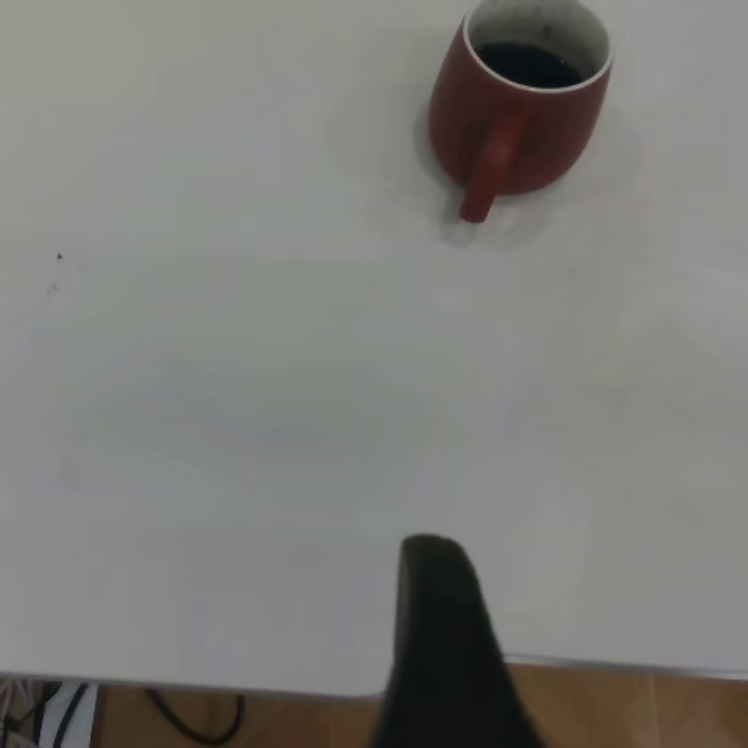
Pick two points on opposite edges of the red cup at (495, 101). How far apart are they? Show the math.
True span ≈ 9.2 cm
Opposite edges: (436, 80), (589, 135)
Span in pixels = √((589 - 436)² + (135 - 80)²) = 163 px
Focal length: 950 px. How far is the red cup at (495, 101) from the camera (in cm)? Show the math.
Distance = focal length × true span / span in pixels = 950 × 9.2 / 163 = 53.6 cm
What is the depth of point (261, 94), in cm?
61.2
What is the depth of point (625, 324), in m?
0.540
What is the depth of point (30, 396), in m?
0.518
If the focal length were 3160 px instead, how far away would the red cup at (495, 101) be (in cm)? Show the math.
Distance = focal length × true span / span in pixels = 3160 × 9.2 / 163 = 178.4 cm
